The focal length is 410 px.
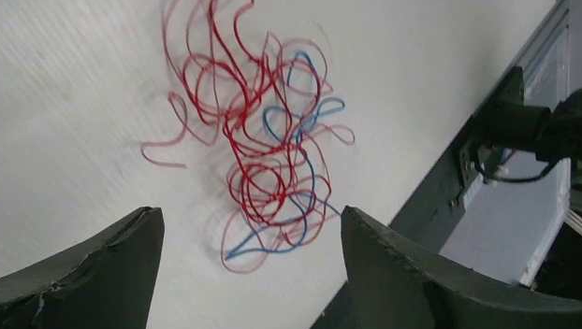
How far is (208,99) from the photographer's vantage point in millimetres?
268

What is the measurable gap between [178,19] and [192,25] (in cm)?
1.0

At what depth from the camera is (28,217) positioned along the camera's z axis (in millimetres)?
205

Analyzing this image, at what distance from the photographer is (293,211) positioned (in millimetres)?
351

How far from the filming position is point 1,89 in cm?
18.4

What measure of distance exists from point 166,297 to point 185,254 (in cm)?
3.3

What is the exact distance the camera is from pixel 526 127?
543 mm

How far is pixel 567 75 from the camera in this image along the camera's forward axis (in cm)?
79.8

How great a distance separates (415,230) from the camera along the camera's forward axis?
0.512 metres

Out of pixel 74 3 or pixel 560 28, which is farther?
pixel 560 28

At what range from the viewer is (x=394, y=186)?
17.91 inches

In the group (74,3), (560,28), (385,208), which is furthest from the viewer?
(560,28)

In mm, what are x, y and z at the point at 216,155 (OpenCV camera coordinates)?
(-54, -6, 283)

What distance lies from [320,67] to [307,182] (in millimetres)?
99

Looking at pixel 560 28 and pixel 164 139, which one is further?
pixel 560 28

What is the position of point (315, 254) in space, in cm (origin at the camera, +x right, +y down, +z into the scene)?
(2.2, 8.6, 38.5)

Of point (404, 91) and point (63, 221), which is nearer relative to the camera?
point (63, 221)

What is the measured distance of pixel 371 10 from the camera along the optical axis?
367 mm

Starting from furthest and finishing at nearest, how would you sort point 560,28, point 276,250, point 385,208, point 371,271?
point 560,28
point 385,208
point 276,250
point 371,271

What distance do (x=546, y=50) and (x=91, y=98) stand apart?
723mm

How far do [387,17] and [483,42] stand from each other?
0.698 ft

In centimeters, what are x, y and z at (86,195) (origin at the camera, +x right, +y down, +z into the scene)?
(-12.0, 1.8, 22.4)

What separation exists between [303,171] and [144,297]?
238 millimetres
